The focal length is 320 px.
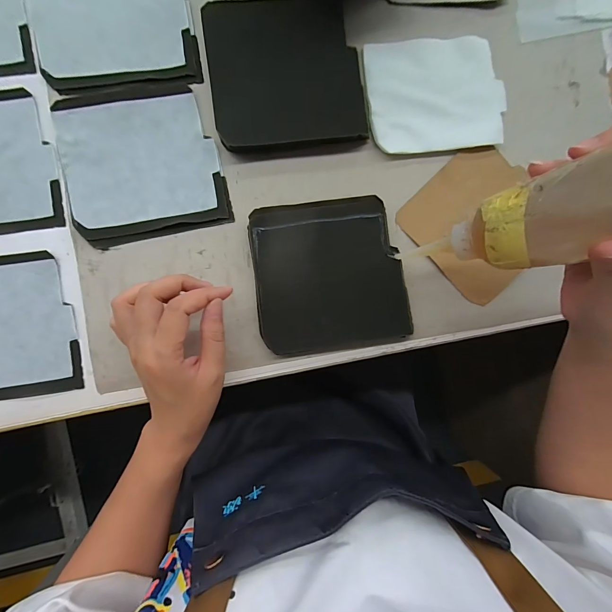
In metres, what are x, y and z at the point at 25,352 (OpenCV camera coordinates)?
(-0.253, 0.042, 0.289)

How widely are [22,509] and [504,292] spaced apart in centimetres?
122.2

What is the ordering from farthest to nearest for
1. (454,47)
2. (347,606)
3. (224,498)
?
(454,47), (224,498), (347,606)

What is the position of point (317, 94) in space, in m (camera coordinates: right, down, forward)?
(0.011, -0.197, 0.298)

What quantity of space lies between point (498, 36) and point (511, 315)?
0.277 metres

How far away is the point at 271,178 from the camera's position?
1.013 ft

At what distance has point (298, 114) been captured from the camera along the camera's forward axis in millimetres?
298

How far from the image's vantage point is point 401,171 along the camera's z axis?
1.041 feet

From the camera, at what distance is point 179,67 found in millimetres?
298

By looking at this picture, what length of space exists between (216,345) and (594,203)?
0.254m

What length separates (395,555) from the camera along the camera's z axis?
22.2 centimetres

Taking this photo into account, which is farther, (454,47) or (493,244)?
(454,47)

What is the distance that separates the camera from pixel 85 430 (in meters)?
0.853

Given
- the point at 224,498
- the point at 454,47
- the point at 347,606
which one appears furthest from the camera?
the point at 454,47

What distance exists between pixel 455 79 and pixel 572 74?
0.128m

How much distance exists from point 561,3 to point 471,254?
31.0cm

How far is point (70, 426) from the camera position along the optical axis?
0.830m

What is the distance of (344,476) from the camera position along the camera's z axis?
0.269 metres

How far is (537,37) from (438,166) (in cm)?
16.4

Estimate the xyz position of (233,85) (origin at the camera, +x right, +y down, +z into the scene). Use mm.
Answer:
(-65, -197, 286)

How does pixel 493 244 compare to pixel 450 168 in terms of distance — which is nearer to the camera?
pixel 493 244

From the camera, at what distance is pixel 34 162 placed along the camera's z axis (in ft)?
0.960
